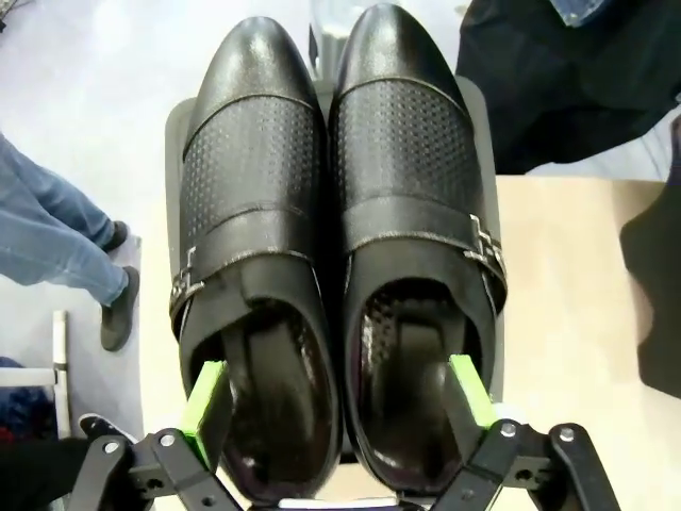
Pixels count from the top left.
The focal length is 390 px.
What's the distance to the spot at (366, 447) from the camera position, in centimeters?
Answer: 14.1
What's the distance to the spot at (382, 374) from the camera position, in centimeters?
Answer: 13.7
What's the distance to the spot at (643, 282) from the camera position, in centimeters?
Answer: 30.8
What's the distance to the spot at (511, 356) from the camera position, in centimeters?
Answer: 31.0
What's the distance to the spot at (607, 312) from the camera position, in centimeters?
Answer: 31.5
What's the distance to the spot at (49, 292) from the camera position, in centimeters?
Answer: 123.8
